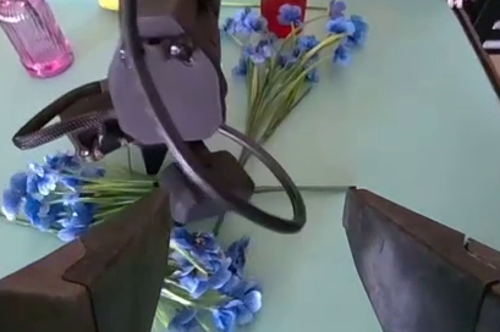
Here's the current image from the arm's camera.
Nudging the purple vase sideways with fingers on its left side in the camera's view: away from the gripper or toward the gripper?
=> Toward the gripper.
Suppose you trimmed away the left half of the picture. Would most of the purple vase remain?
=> No.
